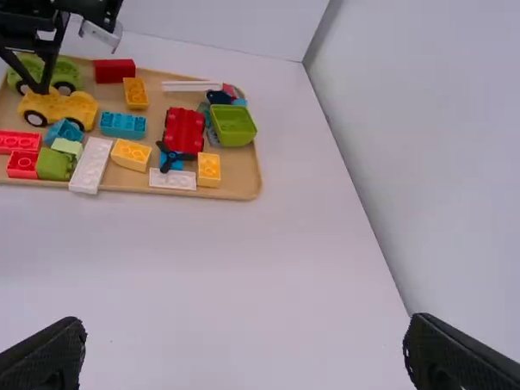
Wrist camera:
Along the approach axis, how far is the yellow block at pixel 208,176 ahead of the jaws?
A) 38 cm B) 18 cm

A)

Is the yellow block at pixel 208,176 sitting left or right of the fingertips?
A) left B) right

A)

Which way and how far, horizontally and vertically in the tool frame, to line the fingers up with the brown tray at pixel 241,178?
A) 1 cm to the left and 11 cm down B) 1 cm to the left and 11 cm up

A)

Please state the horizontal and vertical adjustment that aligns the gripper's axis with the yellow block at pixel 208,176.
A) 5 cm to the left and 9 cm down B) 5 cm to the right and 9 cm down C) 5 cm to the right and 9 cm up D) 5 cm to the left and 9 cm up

A)

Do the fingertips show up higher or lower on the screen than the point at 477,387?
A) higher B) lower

A)

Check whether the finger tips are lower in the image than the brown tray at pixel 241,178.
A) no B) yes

B)

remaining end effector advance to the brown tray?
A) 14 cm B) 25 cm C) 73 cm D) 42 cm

D)

